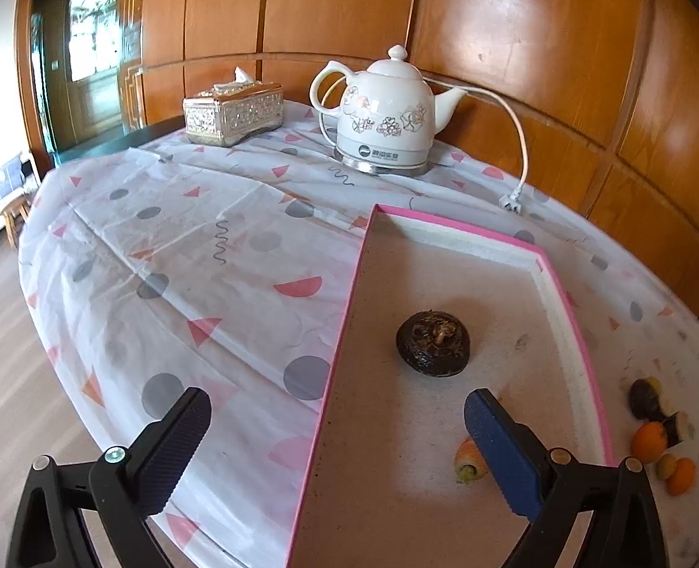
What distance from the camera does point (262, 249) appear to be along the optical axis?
0.864ft

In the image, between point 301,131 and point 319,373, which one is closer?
point 319,373

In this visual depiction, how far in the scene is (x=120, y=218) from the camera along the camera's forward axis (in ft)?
0.924

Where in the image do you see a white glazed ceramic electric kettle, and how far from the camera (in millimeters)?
(383, 114), 360 millimeters

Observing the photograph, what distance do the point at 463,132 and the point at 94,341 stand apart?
1.899 ft

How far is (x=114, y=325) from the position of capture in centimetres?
17.8

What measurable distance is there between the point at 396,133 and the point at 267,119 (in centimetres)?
28.0

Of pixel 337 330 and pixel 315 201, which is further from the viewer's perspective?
pixel 315 201

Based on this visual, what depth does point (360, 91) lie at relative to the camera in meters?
0.361

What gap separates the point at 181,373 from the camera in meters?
0.163

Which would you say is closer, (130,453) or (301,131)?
(130,453)

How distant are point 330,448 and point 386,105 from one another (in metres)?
0.392

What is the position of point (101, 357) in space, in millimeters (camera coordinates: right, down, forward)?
(-180, 51, 162)

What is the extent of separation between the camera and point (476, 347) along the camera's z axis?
0.206 m

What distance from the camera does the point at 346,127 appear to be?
398 millimetres

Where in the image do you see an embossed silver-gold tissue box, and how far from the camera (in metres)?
[232,114], 0.434 metres

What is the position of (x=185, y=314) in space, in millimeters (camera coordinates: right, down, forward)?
(-117, 21, 196)

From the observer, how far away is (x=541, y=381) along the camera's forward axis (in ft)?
0.620

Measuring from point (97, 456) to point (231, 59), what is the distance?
2.865 feet
